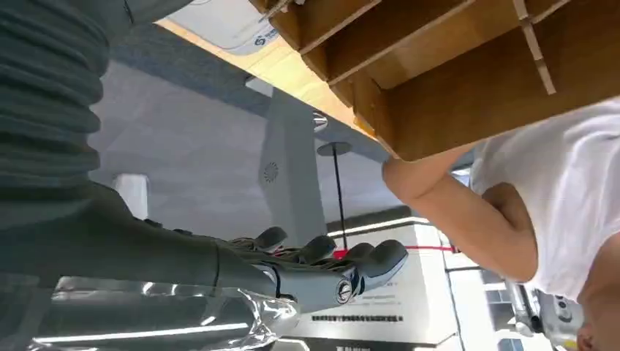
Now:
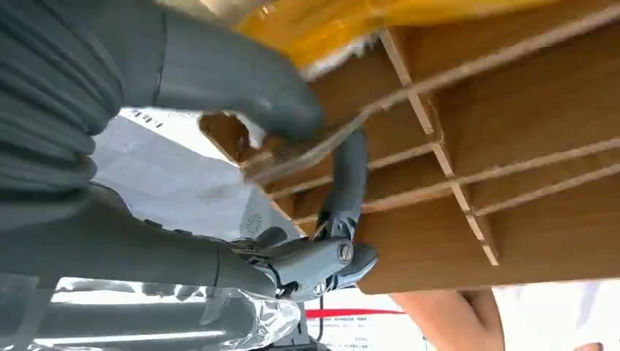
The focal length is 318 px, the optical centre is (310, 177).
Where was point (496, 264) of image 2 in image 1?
[554, 92]
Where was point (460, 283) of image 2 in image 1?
[510, 124]
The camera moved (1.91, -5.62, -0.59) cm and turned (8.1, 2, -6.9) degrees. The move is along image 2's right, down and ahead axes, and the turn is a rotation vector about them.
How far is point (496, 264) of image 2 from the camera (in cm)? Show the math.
Same point in image 1: (554, 92)
Lens distortion: small
Without the rotation = (554, 92) rotated by (-8.1, -2, 6.9) degrees = (537, 168)
Disparity in y = 168 - 264 = -96 px
Pixels from centre = 168 - 177 = -9 px
Depth = (focal length * move down - pixels from centre * move ahead) / disparity = (318 * (-5.62) - (-9) * (-0.59)) / (-96) = (-1787.16 - 5.31) / (-96) = -1792.47 / (-96) = 18.7 cm
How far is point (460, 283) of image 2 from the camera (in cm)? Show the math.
Same point in image 1: (510, 124)
Lens distortion: small
Without the rotation = (510, 124) rotated by (-8.1, -2, 6.9) degrees = (495, 193)
Disparity in y = 193 - 283 = -90 px
Pixels from centre = 193 - 177 = 16 px
Depth = (focal length * move down - pixels from centre * move ahead) / disparity = (318 * (-5.62) - 16 * (-0.59)) / (-90) = (-1787.16 - (-9.44)) / (-90) = -1777.72 / (-90) = 19.8 cm
